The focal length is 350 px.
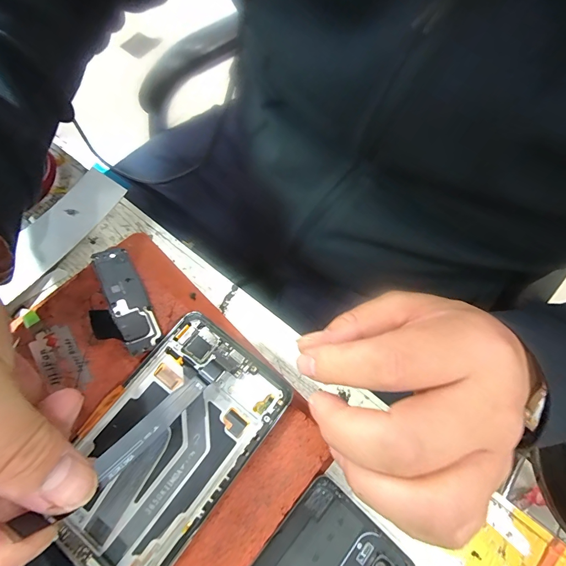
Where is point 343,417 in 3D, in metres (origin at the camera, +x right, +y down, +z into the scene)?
(0.025, 0.055, 0.141)

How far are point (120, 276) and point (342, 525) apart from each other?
18.8 cm

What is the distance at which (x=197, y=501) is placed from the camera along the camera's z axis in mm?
169

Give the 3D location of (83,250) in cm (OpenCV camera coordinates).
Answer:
(-14.3, -2.3, 24.9)

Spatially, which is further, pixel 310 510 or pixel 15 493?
pixel 310 510

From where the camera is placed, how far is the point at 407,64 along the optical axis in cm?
16.1

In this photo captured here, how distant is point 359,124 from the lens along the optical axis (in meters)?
0.20

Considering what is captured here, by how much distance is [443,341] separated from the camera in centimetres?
14.1

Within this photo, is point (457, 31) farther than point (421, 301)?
No

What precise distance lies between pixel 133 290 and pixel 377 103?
168 millimetres

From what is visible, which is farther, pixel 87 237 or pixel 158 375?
pixel 87 237

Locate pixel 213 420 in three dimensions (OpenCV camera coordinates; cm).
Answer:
(-3.7, 7.3, 18.3)

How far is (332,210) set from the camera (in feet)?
0.97

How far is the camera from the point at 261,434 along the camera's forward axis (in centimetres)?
17.9

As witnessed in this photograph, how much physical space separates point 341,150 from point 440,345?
5.69 inches

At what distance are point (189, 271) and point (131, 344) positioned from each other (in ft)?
0.24

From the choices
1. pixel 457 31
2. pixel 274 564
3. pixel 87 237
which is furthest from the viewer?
pixel 87 237

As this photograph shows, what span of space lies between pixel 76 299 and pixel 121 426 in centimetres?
7.7

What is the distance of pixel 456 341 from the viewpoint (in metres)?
0.14

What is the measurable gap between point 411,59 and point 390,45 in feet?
0.04

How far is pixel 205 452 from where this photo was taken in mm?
178

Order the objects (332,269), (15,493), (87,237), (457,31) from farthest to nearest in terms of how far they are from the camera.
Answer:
1. (332,269)
2. (87,237)
3. (457,31)
4. (15,493)

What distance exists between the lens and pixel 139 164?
0.47 meters
